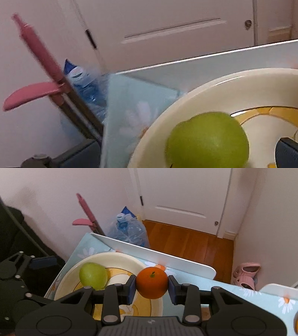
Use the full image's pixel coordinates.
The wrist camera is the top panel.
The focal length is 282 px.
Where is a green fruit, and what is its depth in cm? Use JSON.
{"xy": [207, 148], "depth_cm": 17.0}
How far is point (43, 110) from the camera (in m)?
0.878
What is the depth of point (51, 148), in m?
0.870
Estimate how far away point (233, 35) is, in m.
1.343
